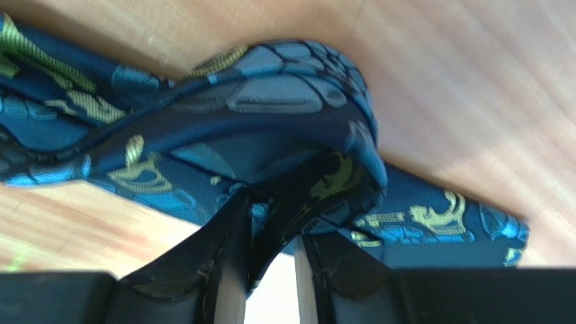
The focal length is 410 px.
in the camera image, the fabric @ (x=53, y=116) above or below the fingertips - Above
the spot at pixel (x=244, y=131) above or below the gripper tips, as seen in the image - Above
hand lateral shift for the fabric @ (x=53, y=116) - Left by 61 millimeters
